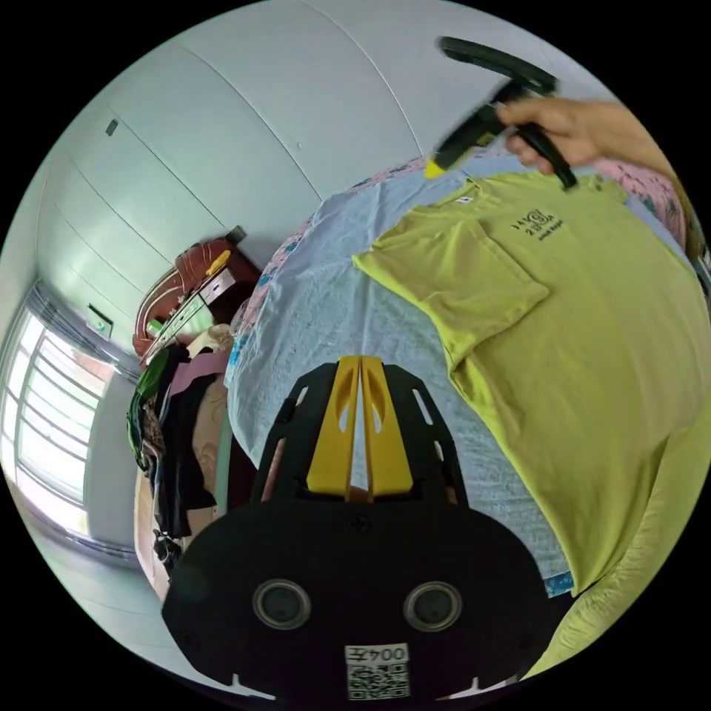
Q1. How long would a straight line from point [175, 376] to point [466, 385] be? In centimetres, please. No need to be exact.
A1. 142

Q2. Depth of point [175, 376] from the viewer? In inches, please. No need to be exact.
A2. 37

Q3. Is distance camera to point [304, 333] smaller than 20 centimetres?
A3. no

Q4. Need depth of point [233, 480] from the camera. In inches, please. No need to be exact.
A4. 38

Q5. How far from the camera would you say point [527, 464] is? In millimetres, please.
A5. 135

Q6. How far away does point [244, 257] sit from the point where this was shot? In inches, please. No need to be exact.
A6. 44

